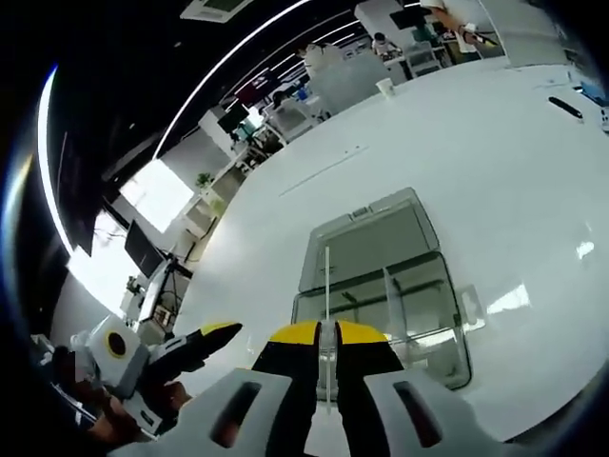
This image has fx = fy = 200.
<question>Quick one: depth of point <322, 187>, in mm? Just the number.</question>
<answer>466</answer>
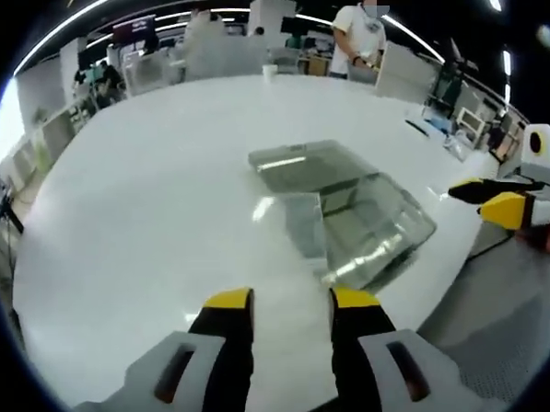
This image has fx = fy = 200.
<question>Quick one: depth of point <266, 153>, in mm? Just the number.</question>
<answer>294</answer>
